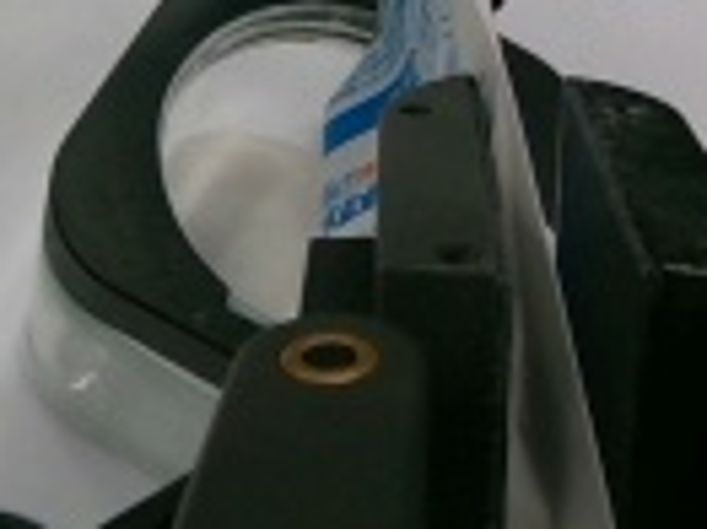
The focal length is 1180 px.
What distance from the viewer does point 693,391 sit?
0.082 meters

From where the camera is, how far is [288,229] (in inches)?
7.04

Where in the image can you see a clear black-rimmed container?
[153, 186]

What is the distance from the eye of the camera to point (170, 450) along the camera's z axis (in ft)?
0.776

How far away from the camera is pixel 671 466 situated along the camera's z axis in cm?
8.4

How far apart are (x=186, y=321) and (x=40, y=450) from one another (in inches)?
3.24

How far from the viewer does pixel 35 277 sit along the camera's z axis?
24.2 centimetres

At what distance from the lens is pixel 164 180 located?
17.1 centimetres

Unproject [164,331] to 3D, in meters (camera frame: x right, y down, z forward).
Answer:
(-0.026, 0.009, 0.166)

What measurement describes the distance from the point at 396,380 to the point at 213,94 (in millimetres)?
116

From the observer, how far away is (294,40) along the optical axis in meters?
0.189

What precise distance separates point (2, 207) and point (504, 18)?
137 mm

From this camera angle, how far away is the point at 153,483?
0.771 feet

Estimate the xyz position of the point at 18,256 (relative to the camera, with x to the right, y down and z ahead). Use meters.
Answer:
(-0.068, -0.002, 0.243)
